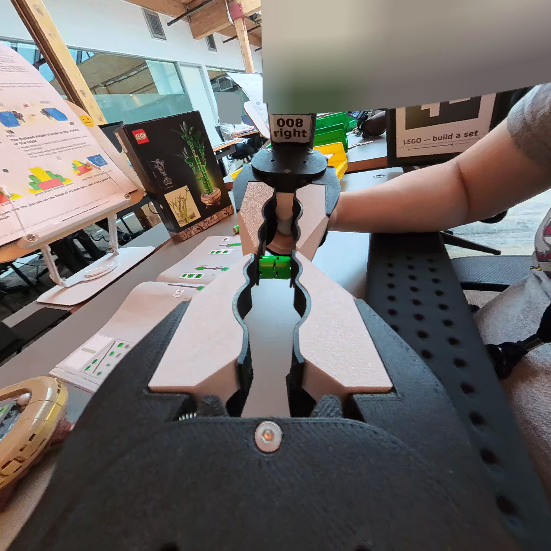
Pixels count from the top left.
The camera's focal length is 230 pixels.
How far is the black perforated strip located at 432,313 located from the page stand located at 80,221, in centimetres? approx 57.5 cm
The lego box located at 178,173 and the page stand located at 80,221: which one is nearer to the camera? Looks like the page stand.
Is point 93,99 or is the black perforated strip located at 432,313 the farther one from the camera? Point 93,99 is further away.
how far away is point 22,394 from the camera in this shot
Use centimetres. Estimated at 22.6 cm.
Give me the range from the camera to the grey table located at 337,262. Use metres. That's 0.373 m.
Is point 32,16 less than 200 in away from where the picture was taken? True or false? True.
